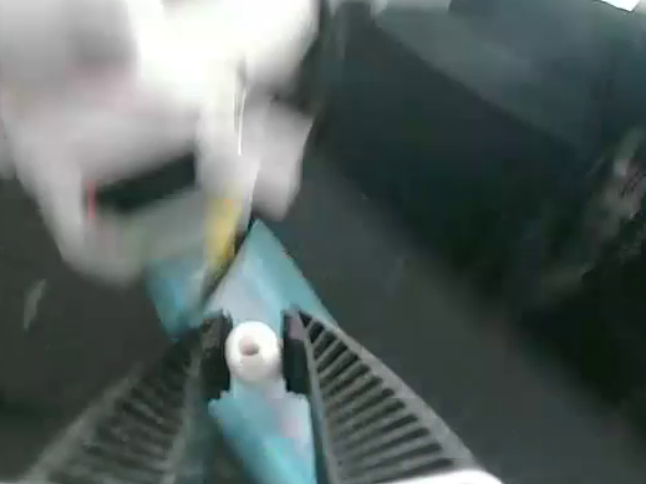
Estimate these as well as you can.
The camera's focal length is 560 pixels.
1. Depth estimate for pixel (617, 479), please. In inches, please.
16.4
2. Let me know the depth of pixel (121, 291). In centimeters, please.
33.1
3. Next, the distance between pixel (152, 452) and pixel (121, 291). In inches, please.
10.4
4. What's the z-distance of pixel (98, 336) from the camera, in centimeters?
30.0
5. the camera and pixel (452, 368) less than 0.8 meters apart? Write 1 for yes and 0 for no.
1
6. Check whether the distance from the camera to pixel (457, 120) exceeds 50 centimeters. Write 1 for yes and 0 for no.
1
